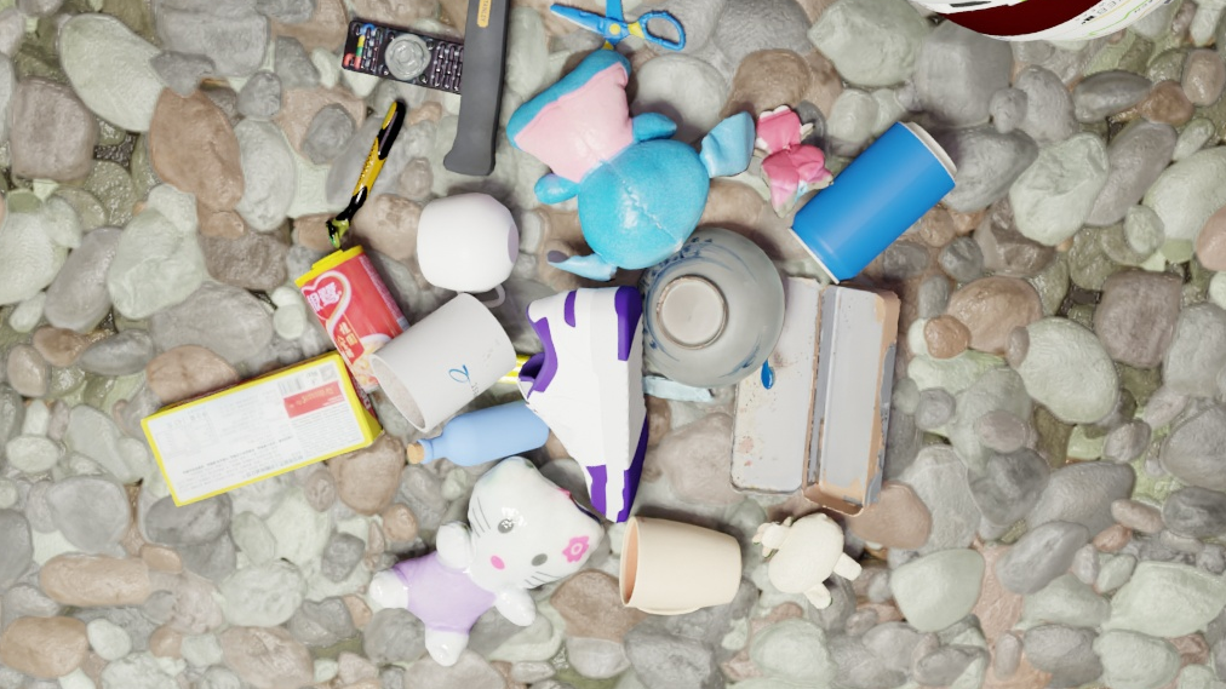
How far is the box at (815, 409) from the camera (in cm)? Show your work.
Edges: (838, 284), (813, 502)
Actual size parallel to the image plane ≈ 20.7 cm
Size in the image = sqrt((838 - 813)^2 + (502 - 284)^2) = 219 px
Focal length ≈ 1110 px
Depth = focal length * actual size / size in the image = 1110 * 20.7 / 219 = 104.9 cm
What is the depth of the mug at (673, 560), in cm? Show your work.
Edges: (619, 565), (742, 565)
Actual size parallel to the image plane ≈ 11.8 cm
Size in the image = 742 - 619 = 123 px
Depth = focal length * actual size / size in the image = 1110 * 11.8 / 123 = 106.5 cm
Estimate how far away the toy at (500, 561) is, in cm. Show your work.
Edges: (428, 654), (586, 509)
Actual size parallel to the image plane ≈ 20.3 cm
Size in the image = sqrt((586 - 428)^2 + (654 - 509)^2) = 214 px
Depth = focal length * actual size / size in the image = 1110 * 20.3 / 214 = 105.3 cm
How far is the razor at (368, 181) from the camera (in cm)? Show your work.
Edges: (404, 101), (330, 242)
Actual size parallel to the image plane ≈ 14.6 cm
Size in the image = sqrt((404 - 330)^2 + (242 - 101)^2) = 159 px
Depth = focal length * actual size / size in the image = 1110 * 14.6 / 159 = 101.9 cm
